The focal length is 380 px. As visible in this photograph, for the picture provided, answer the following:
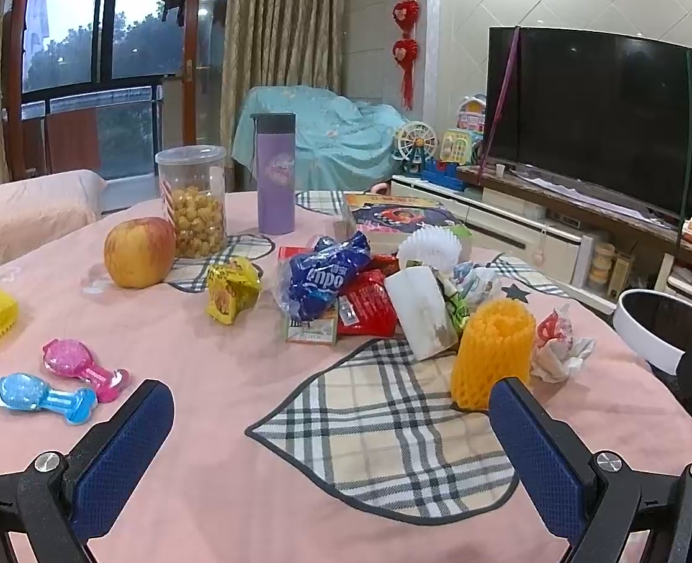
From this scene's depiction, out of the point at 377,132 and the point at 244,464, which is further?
the point at 377,132

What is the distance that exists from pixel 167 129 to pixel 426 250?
12.627 feet

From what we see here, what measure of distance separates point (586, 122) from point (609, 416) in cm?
153.3

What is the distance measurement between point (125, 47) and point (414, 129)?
3.030 metres

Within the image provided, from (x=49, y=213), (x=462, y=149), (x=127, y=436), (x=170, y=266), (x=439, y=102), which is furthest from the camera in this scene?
(x=439, y=102)

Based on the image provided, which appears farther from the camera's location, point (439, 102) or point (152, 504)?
point (439, 102)

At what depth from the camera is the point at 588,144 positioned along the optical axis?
4.370ft

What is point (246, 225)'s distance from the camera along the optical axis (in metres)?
0.643

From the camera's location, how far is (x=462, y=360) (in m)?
0.273

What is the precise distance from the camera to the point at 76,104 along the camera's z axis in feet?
9.051

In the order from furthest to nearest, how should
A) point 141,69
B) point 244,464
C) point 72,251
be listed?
point 141,69
point 72,251
point 244,464

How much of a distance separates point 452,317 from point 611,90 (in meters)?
1.520

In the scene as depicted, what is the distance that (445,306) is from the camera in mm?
344

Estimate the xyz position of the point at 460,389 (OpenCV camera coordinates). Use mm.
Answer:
(87, 83, 276)

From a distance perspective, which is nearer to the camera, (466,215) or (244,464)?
(244,464)

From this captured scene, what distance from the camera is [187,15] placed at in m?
2.062

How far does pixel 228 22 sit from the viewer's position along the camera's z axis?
2.102 meters

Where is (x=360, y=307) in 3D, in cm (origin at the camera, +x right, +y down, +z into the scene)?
(1.3, 2.4, 36.0)

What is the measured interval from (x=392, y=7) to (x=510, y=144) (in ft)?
4.683

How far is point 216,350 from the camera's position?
1.082 ft

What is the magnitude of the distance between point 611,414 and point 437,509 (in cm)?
19.2

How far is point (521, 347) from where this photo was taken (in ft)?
0.843

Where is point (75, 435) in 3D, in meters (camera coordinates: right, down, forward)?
(-0.194, 0.114, 0.210)
